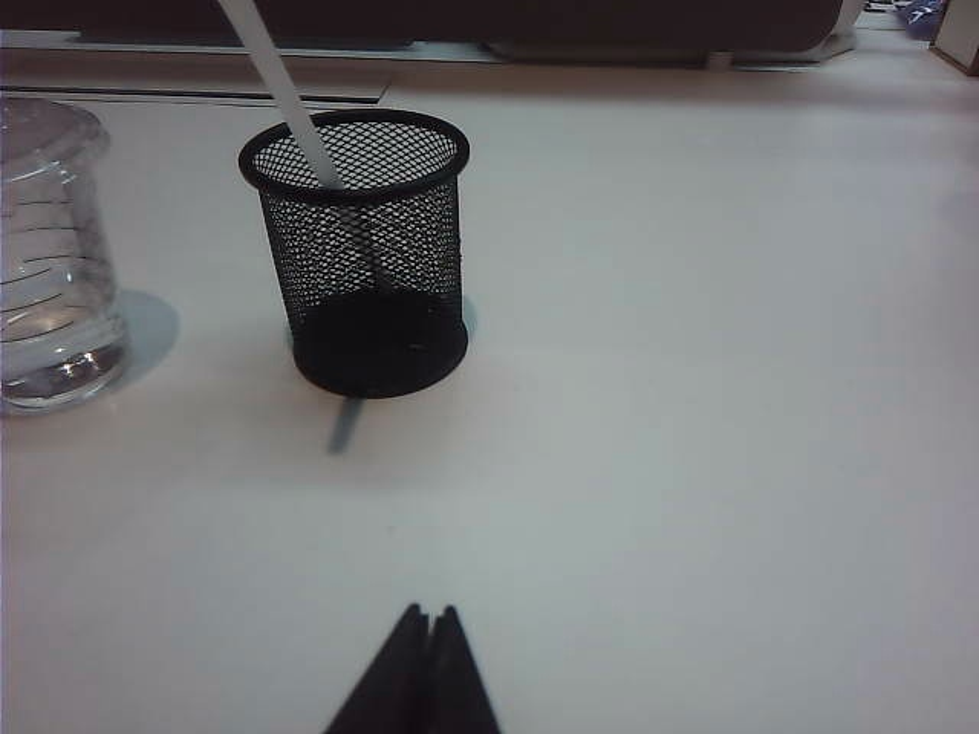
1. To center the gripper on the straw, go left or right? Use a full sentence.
With the gripper as reference, the straw sits to the left.
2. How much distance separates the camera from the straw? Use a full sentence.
The depth of the straw is 23.9 cm.
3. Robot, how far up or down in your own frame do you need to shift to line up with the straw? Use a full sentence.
The TCP, moving up or down in the tool frame to center on the straw, needs to go 1.8 cm up.
